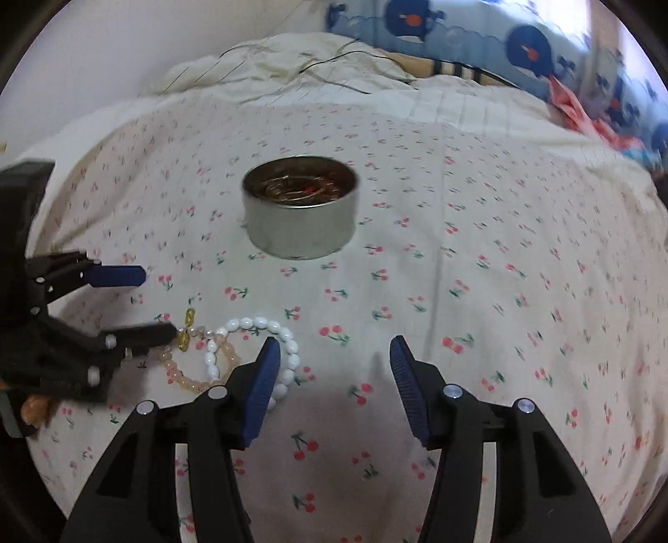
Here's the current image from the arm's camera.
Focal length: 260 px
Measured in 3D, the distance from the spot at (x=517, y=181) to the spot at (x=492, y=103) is 35 cm.
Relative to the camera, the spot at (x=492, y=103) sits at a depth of 42 cm.
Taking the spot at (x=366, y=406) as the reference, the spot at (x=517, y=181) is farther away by 14 cm.
